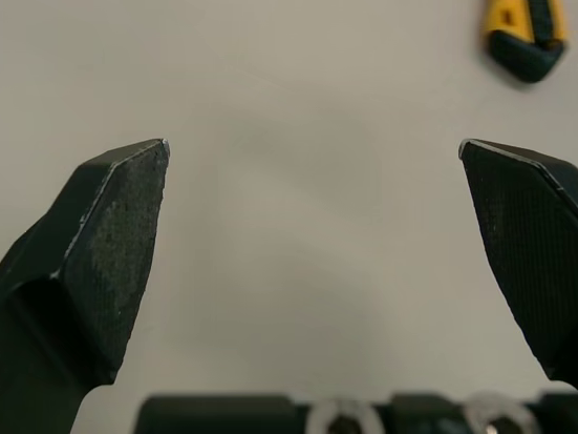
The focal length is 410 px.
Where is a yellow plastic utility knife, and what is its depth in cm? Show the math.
Pixel: (523, 28)
Edge pixels: (490, 6), (560, 6)
Span in the image = 560 - 490 = 70 px
True span ≈ 3.6 cm
Depth = focal length · true span / span in the image = 410 · 3.6 / 70 = 21.1 cm
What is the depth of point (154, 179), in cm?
9.0
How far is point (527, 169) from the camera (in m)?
0.07
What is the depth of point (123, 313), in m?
0.07
